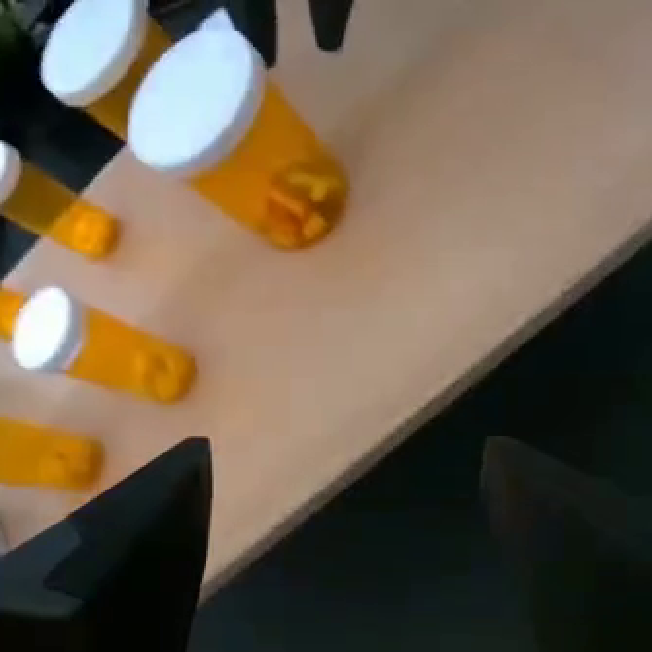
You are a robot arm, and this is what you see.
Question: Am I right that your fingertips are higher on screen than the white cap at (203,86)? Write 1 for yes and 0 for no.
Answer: 0

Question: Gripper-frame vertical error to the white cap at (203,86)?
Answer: up 0.066 metres

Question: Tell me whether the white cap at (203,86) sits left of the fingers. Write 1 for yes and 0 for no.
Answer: 1

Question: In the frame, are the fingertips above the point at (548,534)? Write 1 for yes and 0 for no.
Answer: 1

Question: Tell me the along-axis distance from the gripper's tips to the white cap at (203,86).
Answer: 0.098 metres

